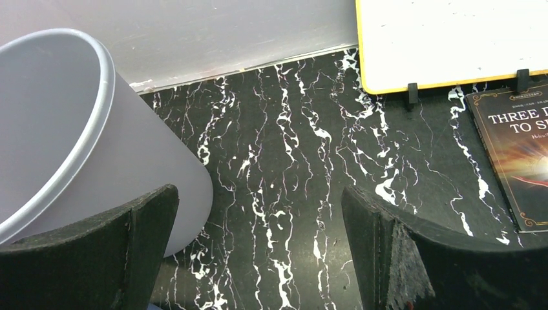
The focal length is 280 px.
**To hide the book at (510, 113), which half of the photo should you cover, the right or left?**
right

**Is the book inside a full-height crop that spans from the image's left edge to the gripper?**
no

